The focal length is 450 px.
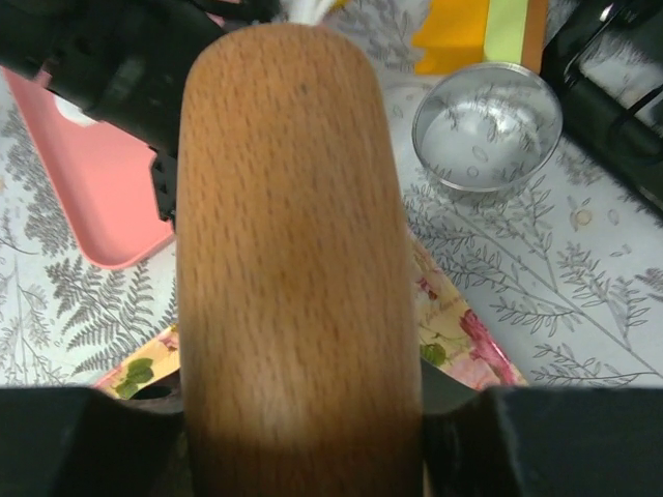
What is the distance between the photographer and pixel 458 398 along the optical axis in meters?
0.070

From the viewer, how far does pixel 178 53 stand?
6.17 inches

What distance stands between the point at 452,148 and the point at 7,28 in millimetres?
216

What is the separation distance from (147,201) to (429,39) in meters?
0.207

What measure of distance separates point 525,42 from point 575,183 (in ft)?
0.258

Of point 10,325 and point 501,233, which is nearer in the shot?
point 501,233

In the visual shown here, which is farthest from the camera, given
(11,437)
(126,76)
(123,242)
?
(123,242)

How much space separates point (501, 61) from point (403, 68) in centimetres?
6.5

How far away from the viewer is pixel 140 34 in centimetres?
14.7

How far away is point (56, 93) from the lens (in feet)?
0.508

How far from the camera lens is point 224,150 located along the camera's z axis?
60mm

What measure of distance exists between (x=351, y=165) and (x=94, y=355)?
0.990ft

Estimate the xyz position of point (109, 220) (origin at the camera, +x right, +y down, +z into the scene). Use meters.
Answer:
(-0.158, -0.020, 0.310)

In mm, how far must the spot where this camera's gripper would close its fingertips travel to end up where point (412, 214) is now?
134

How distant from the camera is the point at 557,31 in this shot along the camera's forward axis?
239 mm

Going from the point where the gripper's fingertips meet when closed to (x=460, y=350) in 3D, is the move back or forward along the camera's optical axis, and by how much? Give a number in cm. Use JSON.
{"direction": "forward", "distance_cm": 9.5}

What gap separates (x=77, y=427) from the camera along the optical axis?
3.1cm

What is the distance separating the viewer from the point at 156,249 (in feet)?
0.973

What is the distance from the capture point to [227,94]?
6.4 cm

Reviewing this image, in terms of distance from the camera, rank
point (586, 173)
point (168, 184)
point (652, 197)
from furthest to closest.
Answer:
point (586, 173) → point (652, 197) → point (168, 184)

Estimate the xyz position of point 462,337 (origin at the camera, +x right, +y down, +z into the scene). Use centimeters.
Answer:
(7.1, 4.8, 24.4)

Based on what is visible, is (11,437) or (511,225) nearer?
(11,437)

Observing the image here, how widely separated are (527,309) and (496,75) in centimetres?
12.5

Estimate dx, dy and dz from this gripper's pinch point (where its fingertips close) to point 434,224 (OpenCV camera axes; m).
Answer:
(0.066, -0.034, 0.112)

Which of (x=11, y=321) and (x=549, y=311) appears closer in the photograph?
(x=549, y=311)

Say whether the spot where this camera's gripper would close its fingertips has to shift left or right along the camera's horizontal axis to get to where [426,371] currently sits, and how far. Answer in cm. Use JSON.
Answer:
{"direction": "right", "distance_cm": 2.6}

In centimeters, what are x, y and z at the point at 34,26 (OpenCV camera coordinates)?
(-9.1, -6.8, 13.3)
